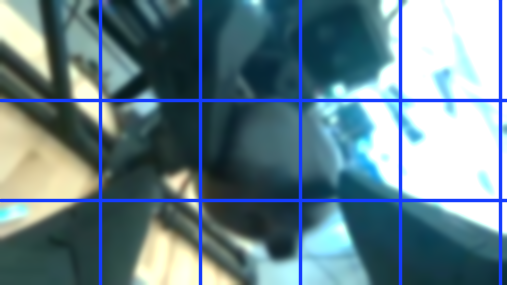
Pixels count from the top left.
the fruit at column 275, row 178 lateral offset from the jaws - Right: 0.009 m
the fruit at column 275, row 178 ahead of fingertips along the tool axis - 0.007 m
